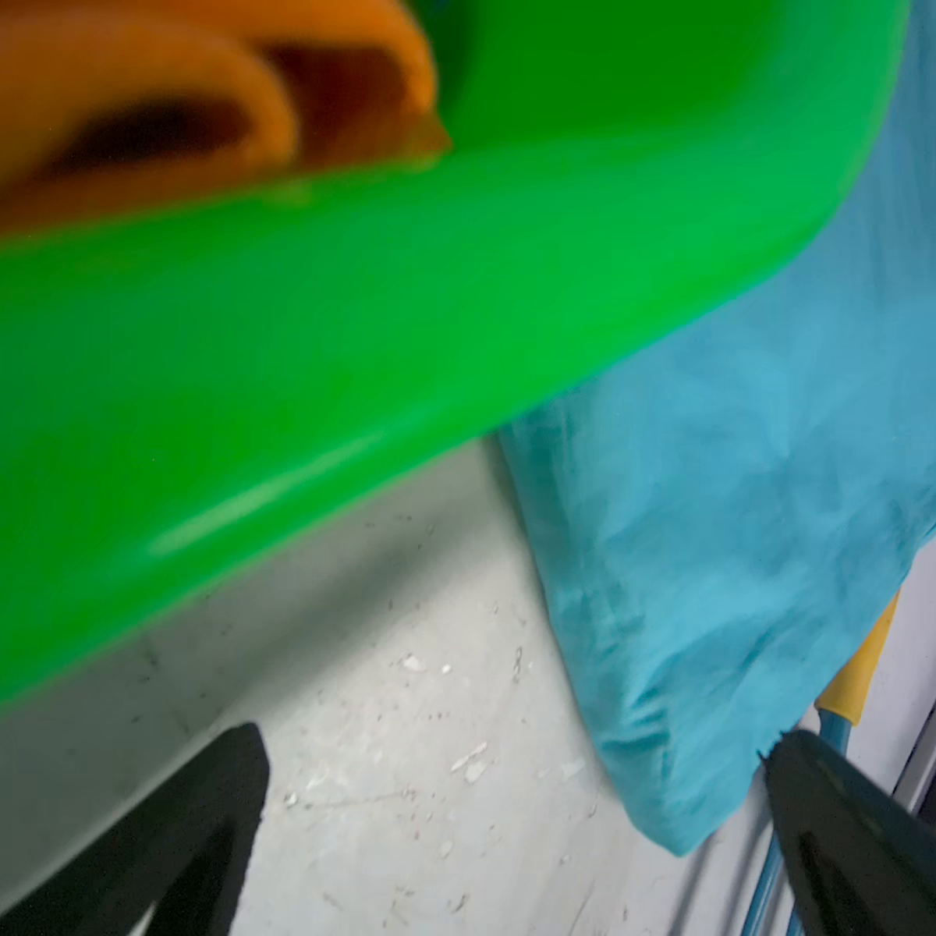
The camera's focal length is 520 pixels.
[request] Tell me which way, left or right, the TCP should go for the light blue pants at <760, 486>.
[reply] right
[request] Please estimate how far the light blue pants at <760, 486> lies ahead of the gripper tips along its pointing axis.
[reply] 8.1cm
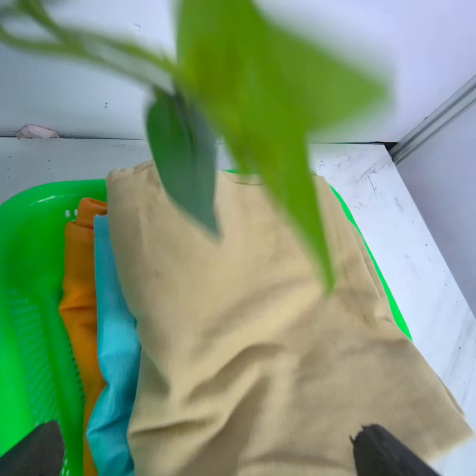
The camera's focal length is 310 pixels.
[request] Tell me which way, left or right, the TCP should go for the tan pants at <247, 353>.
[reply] right
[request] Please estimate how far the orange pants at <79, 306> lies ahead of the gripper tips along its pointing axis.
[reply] 17.6cm
